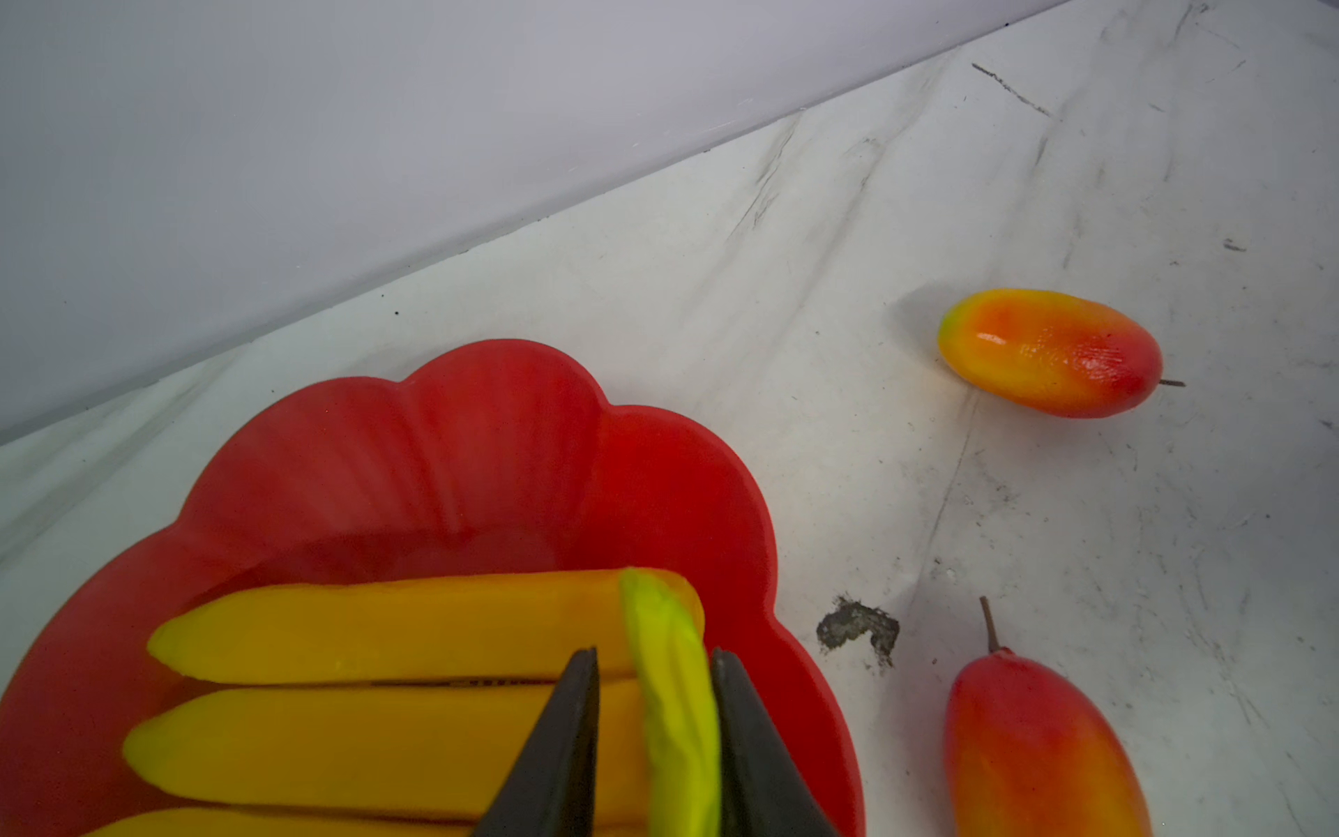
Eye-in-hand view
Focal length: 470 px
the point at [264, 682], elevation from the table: 4.1 centimeters.
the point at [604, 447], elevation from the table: 4.0 centimeters.
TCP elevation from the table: 9.9 centimeters.
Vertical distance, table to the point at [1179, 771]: 0.0 centimeters.
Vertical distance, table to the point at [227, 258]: 2.4 centimeters.
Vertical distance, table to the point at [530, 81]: 5.5 centimeters.
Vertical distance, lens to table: 20.6 centimeters.
